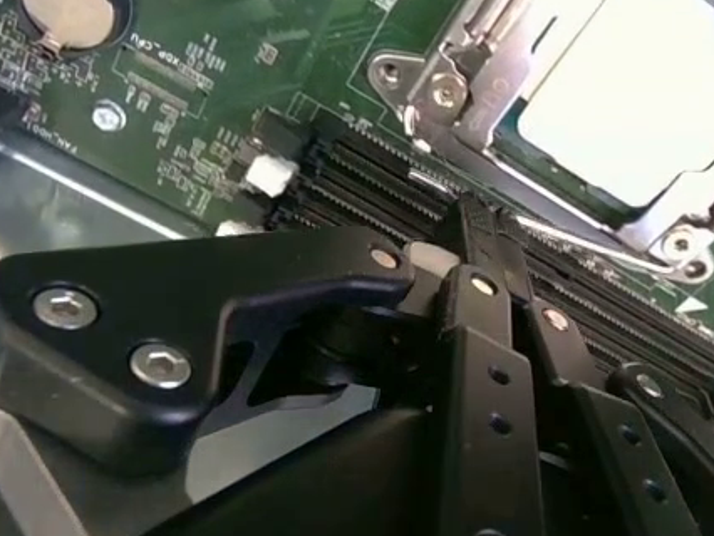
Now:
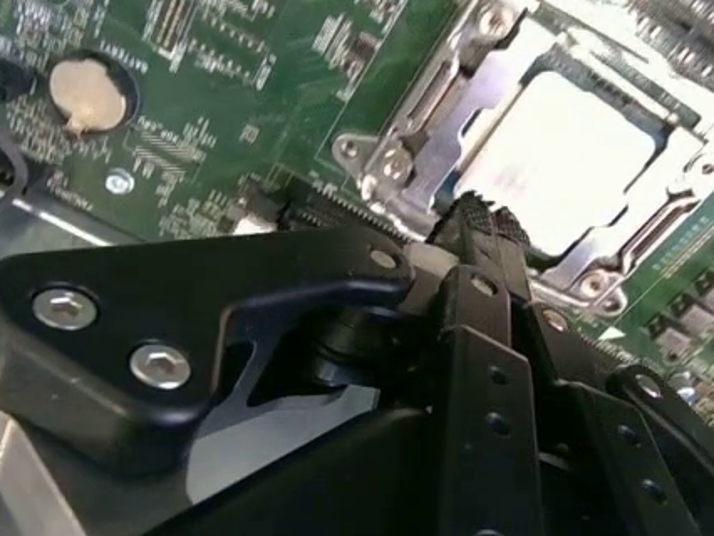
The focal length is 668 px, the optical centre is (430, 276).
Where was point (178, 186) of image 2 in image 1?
[180, 122]
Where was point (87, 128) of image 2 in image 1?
[68, 44]
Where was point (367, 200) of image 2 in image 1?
[411, 136]
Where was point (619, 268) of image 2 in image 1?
[711, 224]
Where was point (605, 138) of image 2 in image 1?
[712, 54]
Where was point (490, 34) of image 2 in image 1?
out of view
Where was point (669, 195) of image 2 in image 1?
out of view
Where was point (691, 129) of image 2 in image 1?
out of view
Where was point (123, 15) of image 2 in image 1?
out of view
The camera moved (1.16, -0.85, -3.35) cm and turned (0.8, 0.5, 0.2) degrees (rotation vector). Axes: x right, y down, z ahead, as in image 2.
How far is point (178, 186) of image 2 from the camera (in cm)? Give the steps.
Match in image 1: (180, 122)
Lens distortion: small
Corrected for the turn = (180, 122) rotated by (-0.8, -0.5, -0.2) degrees = (174, 132)
Disparity in y = 132 - 186 = -54 px
Pixels from centre = 132 - 276 = -144 px
Depth = (focal length * move down - pixels from centre * move ahead) / disparity = (668 * (-0.85) - (-144) * (-3.35)) / (-54) = (-567.8 - 482.4) / (-54) = -1050.2 / (-54) = 19.4 cm
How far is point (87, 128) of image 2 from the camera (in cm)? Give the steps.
Match in image 1: (68, 44)
Lens distortion: small
Corrected for the turn = (68, 44) rotated by (-0.8, -0.5, -0.2) degrees = (61, 55)
Disparity in y = 55 - 128 = -73 px
Pixels from centre = 55 - 276 = -221 px
Depth = (focal length * move down - pixels from centre * move ahead) / disparity = (668 * (-0.85) - (-221) * (-3.35)) / (-73) = (-567.8 - 740.35) / (-73) = -1308.15 / (-73) = 17.9 cm
